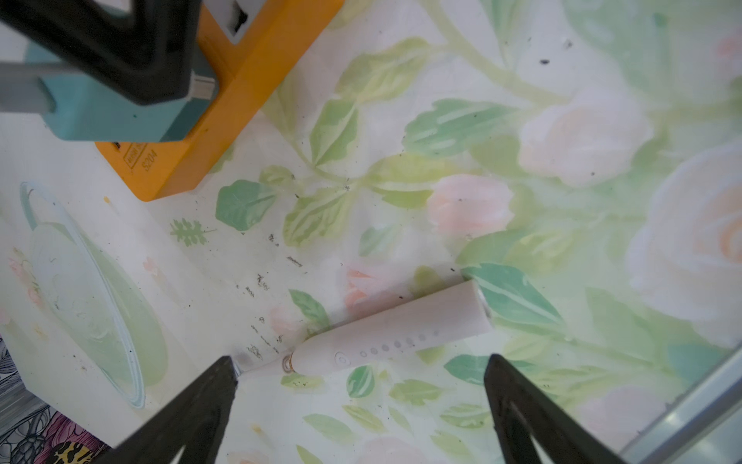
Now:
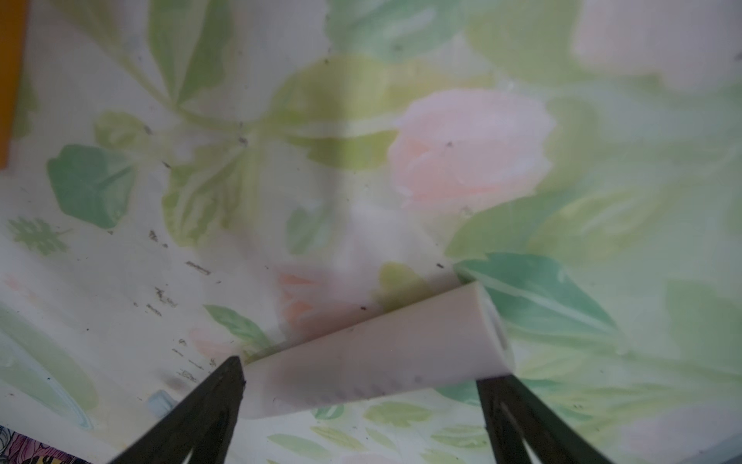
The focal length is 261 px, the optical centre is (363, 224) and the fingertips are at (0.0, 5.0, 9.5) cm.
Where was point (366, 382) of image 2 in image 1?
[403, 337]
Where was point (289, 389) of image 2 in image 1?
[349, 345]
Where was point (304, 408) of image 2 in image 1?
[356, 362]
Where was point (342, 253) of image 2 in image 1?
[393, 257]
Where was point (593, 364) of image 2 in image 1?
[552, 348]
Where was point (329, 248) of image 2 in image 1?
[385, 253]
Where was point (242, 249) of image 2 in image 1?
[328, 250]
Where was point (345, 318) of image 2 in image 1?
[387, 304]
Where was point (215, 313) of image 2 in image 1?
[295, 296]
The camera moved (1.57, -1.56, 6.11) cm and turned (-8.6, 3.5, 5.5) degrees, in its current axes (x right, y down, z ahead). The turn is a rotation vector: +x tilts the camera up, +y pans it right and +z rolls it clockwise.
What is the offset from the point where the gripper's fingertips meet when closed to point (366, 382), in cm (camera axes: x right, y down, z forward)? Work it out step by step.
In image 1: (403, 337)
Lens distortion: small
Without the rotation = (403, 337) rotated by (8.6, -3.5, -5.5) degrees = (393, 289)
Disparity in y = 289 - 382 = -93 px
Pixels from centre = 289 - 224 = 65 px
Depth = (focal length * move down - pixels from centre * move ahead) / disparity = (261 * (-1.56) - 65 * 6.11) / (-93) = (-407.16 - 397.15) / (-93) = -804.31 / (-93) = 8.6 cm
Right of the camera ≈ 0.1 cm
Down from the camera ≈ 4.9 cm
Offset = (right, down, depth) - fingertips = (0.1, 4.9, 8.6) - (0.0, 5.0, 9.5) = (0.1, -0.1, -0.9) cm
Would the fingertips close on that exact spot? yes
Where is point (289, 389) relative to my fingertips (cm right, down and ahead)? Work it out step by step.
In image 1: (349, 345)
Lens distortion: small
Without the rotation = (349, 345) rotated by (8.6, -3.5, -5.5) degrees = (343, 302)
Disparity in y = 302 - 389 = -87 px
Pixels from centre = 302 - 224 = 78 px
Depth = (focal length * move down - pixels from centre * move ahead) / disparity = (261 * (-1.56) - 78 * 6.11) / (-87) = (-407.16 - 476.58) / (-87) = -883.74 / (-87) = 10.2 cm
Right of the camera ≈ -2.9 cm
Down from the camera ≈ 6.1 cm
Offset = (right, down, depth) - fingertips = (-2.9, 6.1, 10.2) - (0.0, 5.0, 9.5) = (-2.9, 1.1, 0.7) cm
Would the fingertips close on that exact spot? maybe
